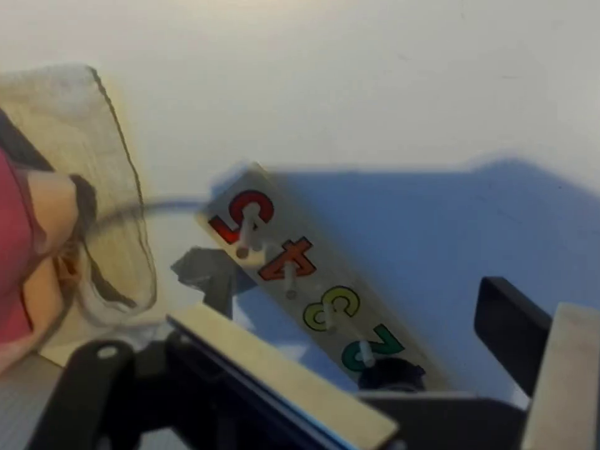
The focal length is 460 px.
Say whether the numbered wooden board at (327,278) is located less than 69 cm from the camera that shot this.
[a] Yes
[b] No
a
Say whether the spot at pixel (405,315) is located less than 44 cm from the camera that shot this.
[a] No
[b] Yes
b
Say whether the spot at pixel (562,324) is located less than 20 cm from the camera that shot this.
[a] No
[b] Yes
b
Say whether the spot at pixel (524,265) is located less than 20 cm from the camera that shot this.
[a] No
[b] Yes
a
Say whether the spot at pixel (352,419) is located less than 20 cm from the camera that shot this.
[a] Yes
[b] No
a
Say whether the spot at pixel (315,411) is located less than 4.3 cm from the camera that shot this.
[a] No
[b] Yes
a
